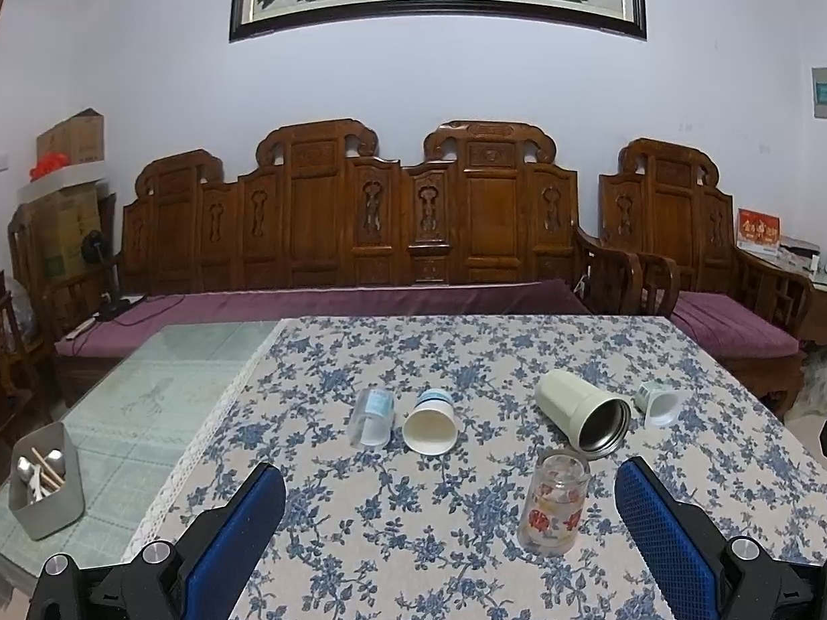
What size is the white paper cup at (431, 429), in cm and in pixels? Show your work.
Real size ≈ 8.8 cm
Opposite edges: (418, 452), (451, 396)
Size in the image = √((451 - 418)² + (452 - 396)²) = 65 px
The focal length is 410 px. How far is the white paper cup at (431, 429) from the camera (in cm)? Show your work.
Depth = focal length · real size / size in the image = 410 · 8.8 / 65 = 55.5 cm
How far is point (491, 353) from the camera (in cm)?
80.2
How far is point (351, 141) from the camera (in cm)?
147.2
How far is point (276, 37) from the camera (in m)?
1.256
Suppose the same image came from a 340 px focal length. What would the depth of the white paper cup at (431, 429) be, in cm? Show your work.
Depth = focal length · real size / size in the image = 340 · 8.8 / 65 = 46.0 cm
